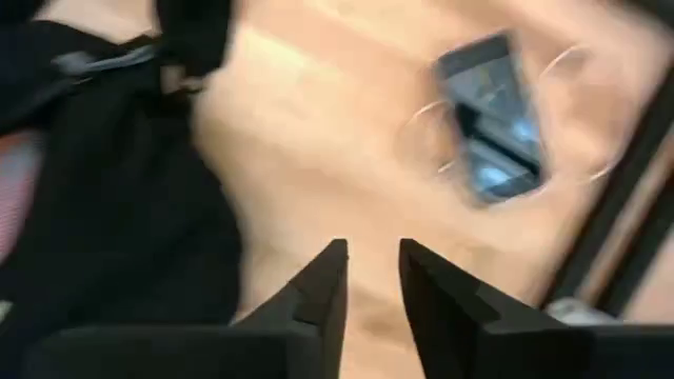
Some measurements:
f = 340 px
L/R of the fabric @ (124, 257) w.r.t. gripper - Left
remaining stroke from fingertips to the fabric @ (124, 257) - 8 centimeters
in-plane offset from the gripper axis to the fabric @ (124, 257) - 14 centimeters to the left / 5 centimeters down
